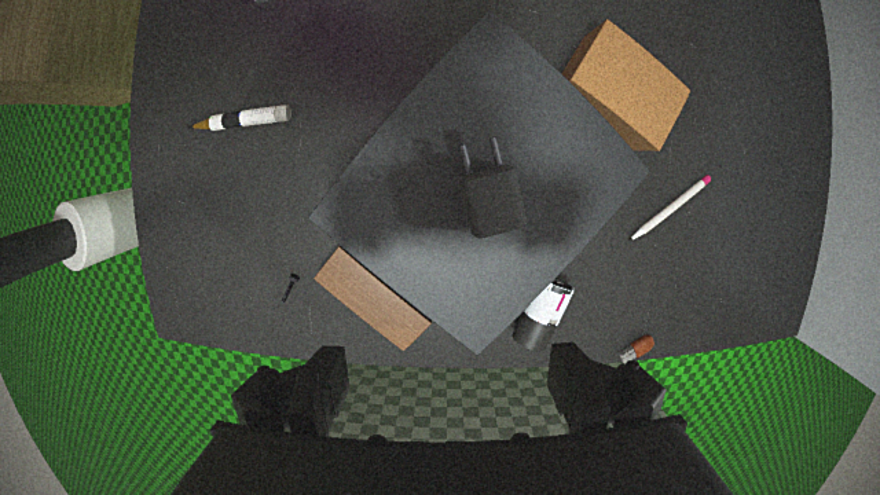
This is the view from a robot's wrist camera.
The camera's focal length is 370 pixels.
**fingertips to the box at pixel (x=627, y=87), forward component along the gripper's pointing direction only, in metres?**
Close to 0.134 metres.

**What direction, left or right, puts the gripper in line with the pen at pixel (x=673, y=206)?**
Right, judging by the image.

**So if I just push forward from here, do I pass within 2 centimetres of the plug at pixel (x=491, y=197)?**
no

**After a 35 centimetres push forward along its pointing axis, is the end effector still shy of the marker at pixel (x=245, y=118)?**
no

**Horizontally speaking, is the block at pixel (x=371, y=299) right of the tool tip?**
no

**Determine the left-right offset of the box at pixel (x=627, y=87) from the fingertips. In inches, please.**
Something like 5.2 inches to the right.

